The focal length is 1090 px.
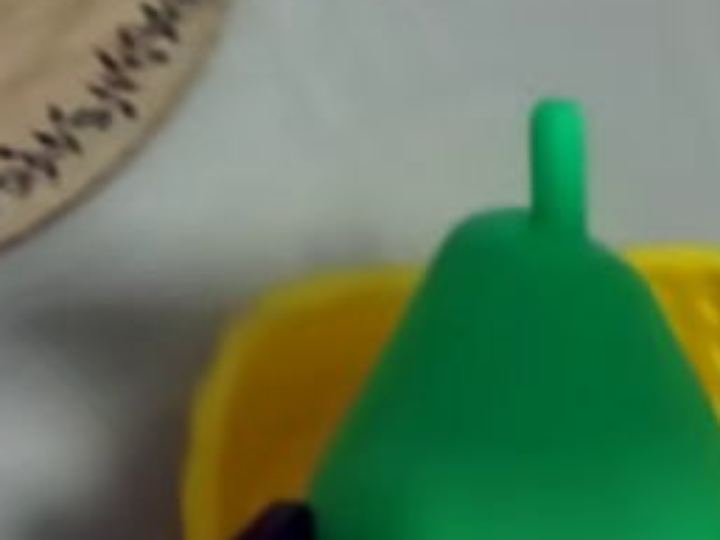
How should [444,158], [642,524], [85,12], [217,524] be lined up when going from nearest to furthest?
[642,524], [217,524], [85,12], [444,158]

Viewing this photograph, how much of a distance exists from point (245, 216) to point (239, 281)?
2.3 centimetres

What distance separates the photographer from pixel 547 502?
0.111 meters

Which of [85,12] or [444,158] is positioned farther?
[444,158]

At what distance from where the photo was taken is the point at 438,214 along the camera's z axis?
0.413 metres

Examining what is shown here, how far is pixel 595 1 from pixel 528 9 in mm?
32

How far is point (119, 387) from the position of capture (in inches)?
14.71

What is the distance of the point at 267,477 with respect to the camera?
0.294 metres

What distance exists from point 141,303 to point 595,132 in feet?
0.634

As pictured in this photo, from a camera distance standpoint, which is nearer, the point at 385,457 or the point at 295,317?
the point at 385,457

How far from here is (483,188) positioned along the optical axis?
1.371ft

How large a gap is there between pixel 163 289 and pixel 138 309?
0.011m

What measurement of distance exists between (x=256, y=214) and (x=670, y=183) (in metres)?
0.175

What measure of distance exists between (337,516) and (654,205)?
343 millimetres

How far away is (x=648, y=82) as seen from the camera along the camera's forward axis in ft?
1.461

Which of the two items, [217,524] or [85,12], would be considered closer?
[217,524]

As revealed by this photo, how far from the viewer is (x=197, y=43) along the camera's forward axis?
380mm

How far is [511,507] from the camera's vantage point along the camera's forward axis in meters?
0.111

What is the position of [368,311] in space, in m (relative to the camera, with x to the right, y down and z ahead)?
(0.002, 0.011, 0.294)

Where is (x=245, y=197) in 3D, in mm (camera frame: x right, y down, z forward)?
(-42, -26, 394)

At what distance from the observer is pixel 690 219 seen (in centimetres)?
44.3

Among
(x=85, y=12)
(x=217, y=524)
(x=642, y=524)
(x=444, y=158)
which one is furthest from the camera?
(x=444, y=158)

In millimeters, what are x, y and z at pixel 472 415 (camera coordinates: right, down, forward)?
(12, 16, 120)
